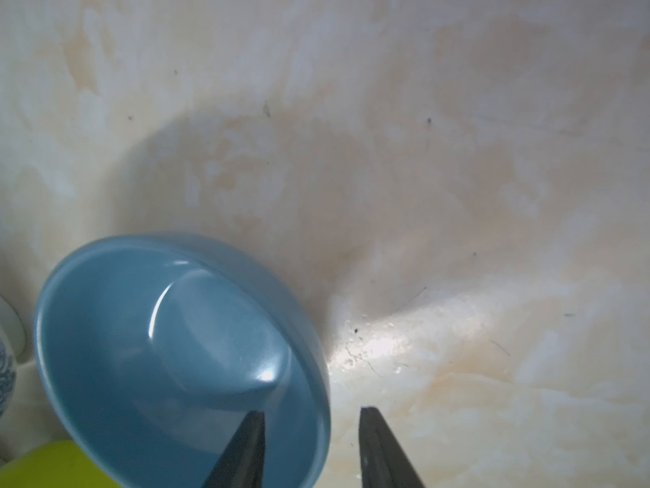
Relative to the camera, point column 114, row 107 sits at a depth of 116mm.
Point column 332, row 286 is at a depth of 122mm.
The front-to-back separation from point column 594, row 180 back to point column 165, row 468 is 21mm.
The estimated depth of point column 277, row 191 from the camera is 115mm.
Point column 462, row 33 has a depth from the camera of 93mm.
